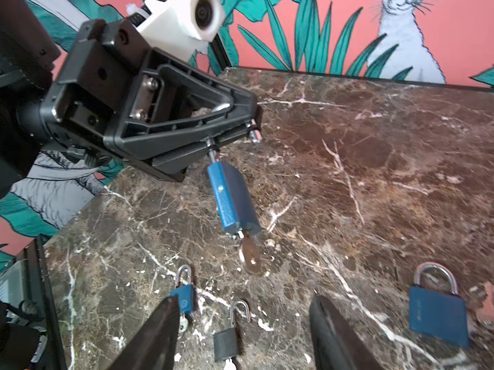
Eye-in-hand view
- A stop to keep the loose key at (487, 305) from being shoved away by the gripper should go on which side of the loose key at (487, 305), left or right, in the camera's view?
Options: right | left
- right
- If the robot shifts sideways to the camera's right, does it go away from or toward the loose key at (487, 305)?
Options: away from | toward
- toward
